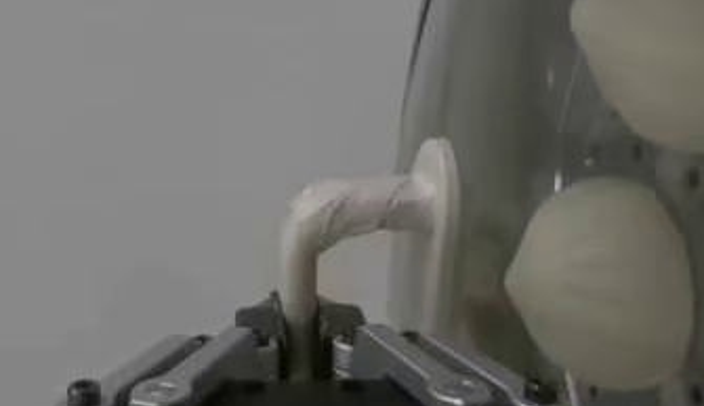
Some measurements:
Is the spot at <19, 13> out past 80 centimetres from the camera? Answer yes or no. No.
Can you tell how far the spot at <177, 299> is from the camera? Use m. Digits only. 0.485
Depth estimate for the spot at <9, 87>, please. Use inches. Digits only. 17.8
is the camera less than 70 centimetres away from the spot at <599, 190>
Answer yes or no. Yes.
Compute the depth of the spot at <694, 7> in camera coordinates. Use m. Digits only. 0.187
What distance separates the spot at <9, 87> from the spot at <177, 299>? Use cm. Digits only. 19.1
